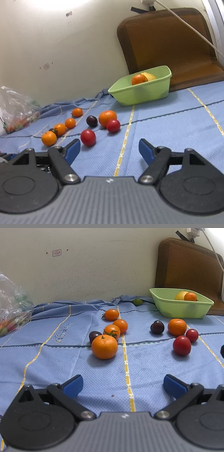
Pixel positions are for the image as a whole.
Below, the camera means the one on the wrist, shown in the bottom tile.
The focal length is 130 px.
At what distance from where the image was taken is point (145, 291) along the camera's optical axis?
1.470 ft

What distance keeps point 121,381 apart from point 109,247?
417mm

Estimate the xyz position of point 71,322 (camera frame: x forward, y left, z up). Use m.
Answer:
(0.314, 0.104, 0.045)

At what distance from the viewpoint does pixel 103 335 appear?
18.5 centimetres

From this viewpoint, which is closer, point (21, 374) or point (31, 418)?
point (31, 418)

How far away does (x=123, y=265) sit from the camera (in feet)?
1.280

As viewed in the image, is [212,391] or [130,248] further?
[130,248]

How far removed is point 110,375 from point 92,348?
0.155 ft

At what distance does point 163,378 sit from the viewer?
0.437ft

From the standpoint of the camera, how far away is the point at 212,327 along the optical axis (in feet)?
0.829

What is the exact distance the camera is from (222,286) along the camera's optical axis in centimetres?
42.2

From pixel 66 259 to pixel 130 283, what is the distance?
24.7 centimetres

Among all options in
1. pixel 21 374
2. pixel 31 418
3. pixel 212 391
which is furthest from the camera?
pixel 21 374

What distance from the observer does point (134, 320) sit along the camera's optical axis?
0.988 feet

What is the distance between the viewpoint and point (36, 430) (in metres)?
0.041

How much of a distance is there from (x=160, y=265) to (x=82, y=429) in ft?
1.584

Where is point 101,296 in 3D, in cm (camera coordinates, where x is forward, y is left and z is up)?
(45.0, 4.1, 15.7)
